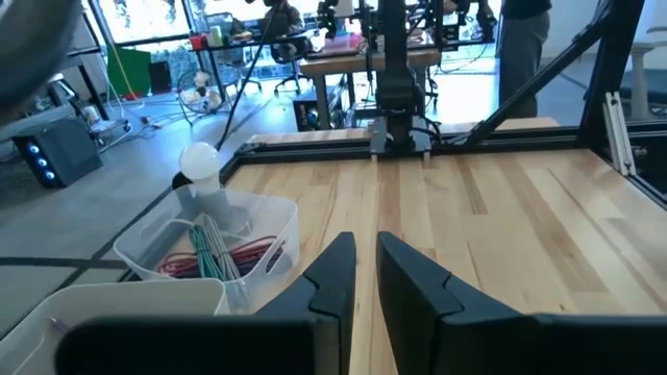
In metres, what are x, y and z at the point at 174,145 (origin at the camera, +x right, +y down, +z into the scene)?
(-1.739, -0.497, 3.627)

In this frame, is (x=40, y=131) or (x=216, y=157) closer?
(x=216, y=157)

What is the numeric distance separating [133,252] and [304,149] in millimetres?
444

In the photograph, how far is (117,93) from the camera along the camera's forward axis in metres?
4.605

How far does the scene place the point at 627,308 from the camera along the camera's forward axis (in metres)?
0.341

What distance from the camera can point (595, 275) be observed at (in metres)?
0.383

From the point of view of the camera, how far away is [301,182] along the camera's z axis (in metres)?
0.673

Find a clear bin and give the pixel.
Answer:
[208, 245]

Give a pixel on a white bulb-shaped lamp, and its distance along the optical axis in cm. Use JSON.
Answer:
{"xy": [200, 163], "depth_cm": 47.6}

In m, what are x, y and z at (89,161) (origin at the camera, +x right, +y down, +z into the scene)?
(-2.394, -0.285, 3.244)

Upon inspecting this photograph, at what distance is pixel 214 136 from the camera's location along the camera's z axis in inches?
143.36

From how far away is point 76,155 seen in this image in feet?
10.215

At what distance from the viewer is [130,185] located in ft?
9.305

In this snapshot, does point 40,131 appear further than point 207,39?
No

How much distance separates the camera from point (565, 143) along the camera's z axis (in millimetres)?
653

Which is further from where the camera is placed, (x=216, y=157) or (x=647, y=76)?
(x=647, y=76)

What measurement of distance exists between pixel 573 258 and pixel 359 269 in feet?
0.864

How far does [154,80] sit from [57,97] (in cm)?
154.9

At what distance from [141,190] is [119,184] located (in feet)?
1.031
